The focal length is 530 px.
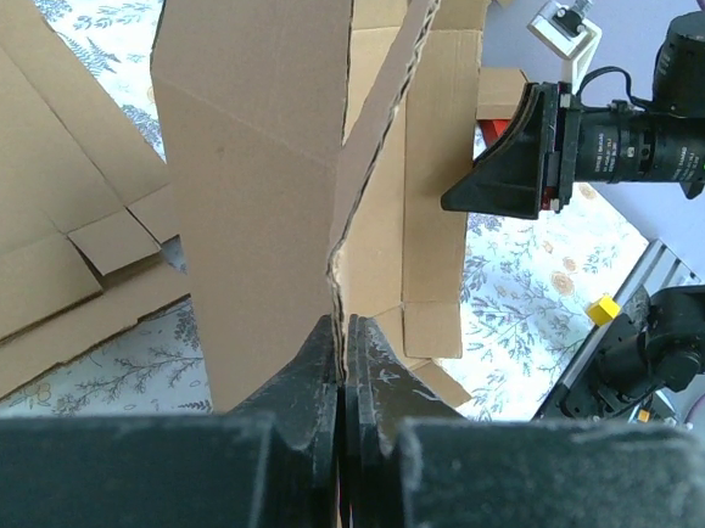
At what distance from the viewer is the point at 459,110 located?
1.338ft

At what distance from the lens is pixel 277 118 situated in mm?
154

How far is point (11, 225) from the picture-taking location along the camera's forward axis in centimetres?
42.6

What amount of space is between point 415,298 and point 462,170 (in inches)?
5.01

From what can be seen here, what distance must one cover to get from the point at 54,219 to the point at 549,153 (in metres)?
0.407

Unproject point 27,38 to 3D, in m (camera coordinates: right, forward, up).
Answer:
(-0.333, 0.534, 0.231)

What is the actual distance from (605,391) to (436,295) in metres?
0.253

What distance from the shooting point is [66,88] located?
1.708 feet

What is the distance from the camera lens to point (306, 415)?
0.077m

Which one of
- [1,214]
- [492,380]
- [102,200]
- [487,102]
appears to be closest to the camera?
[1,214]

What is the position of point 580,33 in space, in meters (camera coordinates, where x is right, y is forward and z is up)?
(0.164, 0.371, 0.166)

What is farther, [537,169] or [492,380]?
[492,380]

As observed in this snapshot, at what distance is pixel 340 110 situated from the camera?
0.136m

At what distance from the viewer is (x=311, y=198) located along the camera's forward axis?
150 mm

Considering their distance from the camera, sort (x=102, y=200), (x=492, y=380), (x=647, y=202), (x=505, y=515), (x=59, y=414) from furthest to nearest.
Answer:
(x=647, y=202), (x=492, y=380), (x=102, y=200), (x=59, y=414), (x=505, y=515)

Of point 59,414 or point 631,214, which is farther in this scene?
point 631,214

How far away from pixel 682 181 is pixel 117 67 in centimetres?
56.3

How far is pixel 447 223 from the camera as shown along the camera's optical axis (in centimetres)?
45.5

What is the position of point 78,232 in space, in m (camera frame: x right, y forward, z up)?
(-0.231, 0.442, 0.026)

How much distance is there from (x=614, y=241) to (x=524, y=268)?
0.207 metres

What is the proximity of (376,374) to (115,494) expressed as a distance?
0.069 metres

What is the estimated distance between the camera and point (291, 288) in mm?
168

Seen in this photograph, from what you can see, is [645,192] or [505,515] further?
[645,192]
